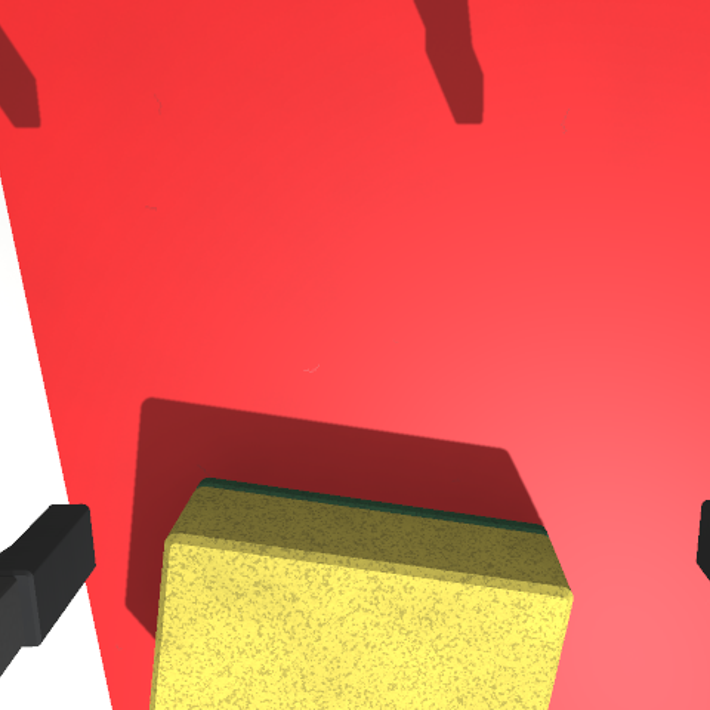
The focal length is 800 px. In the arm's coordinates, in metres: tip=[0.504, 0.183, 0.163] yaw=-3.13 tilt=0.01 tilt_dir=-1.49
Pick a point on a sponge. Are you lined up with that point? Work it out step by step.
Sponge: at (354, 605)
Spot straight below the gripper: (394, 373)
Offset right in the picture ≈ -0.012 m
Offset up in the picture ≈ -0.053 m
Picture right, in the arm's axes = (cos(yaw), sin(yaw)) = (cos(-3.13), sin(-3.13)) = (-1.000, -0.012)
Picture up, in the arm's axes = (-sin(yaw), cos(yaw)) = (0.012, -1.000)
Move = offset right * picture right + offset up * picture up = -0.012 * (-1.000, -0.012) + (-0.053) * (0.012, -1.000) = (0.011, 0.053) m
Goal = tip + move = (0.504, 0.183) + (0.011, 0.053) = (0.515, 0.236) m
Length of the move = sqrt(0.011^2 + 0.053^2) = 0.054 m
Lined up (within 0.02 m)? 0.054 >= 0.02, so no
